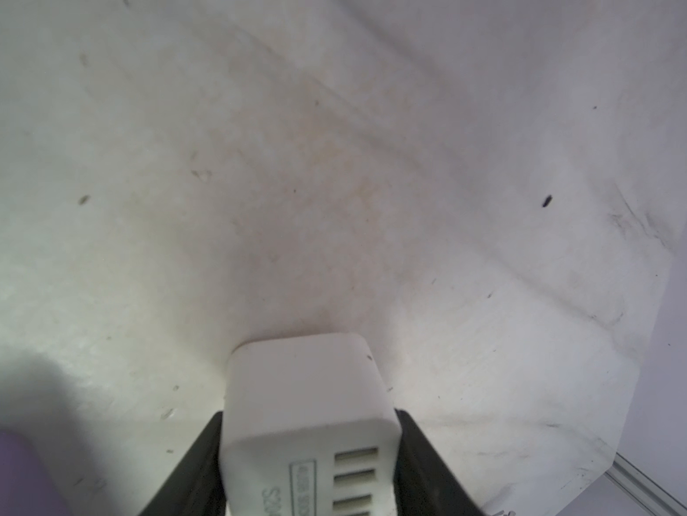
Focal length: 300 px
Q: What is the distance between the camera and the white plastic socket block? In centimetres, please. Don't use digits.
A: Seven centimetres.
